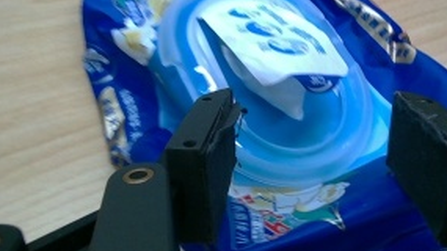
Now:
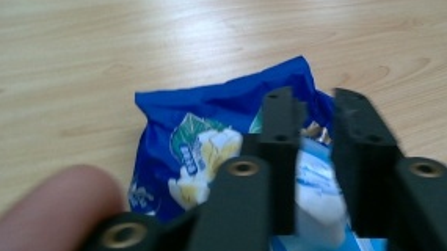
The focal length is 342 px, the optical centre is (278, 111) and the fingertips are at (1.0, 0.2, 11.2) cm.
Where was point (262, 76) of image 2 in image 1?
out of view
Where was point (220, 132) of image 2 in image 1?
out of view
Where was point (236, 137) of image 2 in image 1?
out of view
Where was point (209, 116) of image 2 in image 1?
out of view
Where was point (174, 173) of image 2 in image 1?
[118, 24]
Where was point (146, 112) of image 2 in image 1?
out of view
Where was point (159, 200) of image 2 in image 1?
[114, 63]
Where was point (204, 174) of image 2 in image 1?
[152, 21]
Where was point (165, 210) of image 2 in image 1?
[124, 70]
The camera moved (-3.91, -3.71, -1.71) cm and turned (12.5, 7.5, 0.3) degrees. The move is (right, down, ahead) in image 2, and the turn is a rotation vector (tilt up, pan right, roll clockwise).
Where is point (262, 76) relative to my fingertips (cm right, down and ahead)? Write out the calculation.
In image 1: out of view, so can't triangulate
Depth by eye ≈ 21.7 cm
Right of the camera = (x − centre x) × depth ÷ focal length = (262 − 278) × 21.7 ÷ 342 = -1.0 cm
Down from the camera = (y − centre y) × depth ÷ focal length = (76 − 111) × 21.7 ÷ 342 = -2.2 cm
From the fingertips = (right, down, depth) − fingertips = (-1.0, -2.2, 21.7) − (1.0, 0.2, 11.2) = (-2.0, -2.4, 10.5) cm
Is that point where the fingertips would close? no
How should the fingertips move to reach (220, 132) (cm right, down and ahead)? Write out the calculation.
In image 1: out of view, so can't triangulate
Depth by eye ≈ 18.0 cm
Right of the camera = (x − centre x) × depth ÷ focal length = (220 − 278) × 18.0 ÷ 342 = -3.1 cm
Down from the camera = (y − centre y) × depth ÷ focal length = (132 − 111) × 18.0 ÷ 342 = 1.1 cm
From the fingertips = (right, down, depth) − fingertips = (-3.1, 1.1, 18.0) − (1.0, 0.2, 11.2) = (-4.1, 0.9, 6.8) cm
Is that point where the fingertips would close? no
